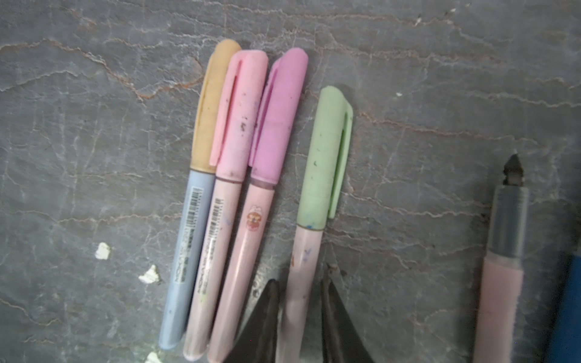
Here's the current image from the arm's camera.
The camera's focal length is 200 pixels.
1. Robot, is the yellow cap at <210, 93> under 6cm from your finger tips? Answer yes or no.
no
2. is the pale pink pen at <243, 87> on the gripper's right side
Answer yes or no.
no
3. For alignment with the pink cap at <281, 96>, how should the TCP move sideways and vertically in the tool frame in cm? No need to be exact.
left: 1 and up: 8
4. I need the approach-axis distance from the fingertips to the pink cap at <281, 96>. Give it in cm. No need to be exact. Just the number.
3
5. remaining fingertip advance to the pale pink pen at <243, 87> in cm? No need to be exact. Just the number.
4
